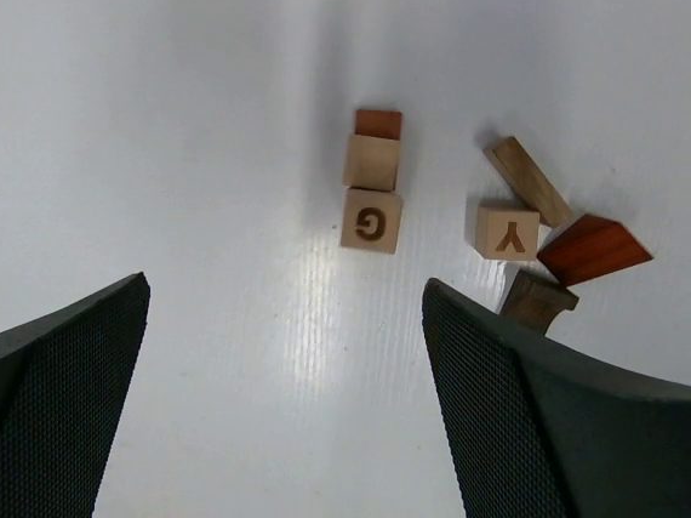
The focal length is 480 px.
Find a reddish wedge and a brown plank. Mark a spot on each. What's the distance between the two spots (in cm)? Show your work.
Reddish wedge: pixel (593, 250), depth ~ 27.6 cm
Brown plank: pixel (527, 178), depth ~ 27.1 cm
Difference across the image ~ 5.8 cm
Depth difference = 27.6 - 27.1 = 0.5 cm
Total distance = sqrt(difference across the image**2 + depth difference**2) = sqrt(5.8**2 + 0.5**2) = 5.8 cm
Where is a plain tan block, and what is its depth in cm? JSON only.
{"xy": [371, 161], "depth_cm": 26.9}
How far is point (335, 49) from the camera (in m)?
0.30
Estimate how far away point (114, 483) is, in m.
0.39
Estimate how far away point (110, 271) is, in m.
0.36
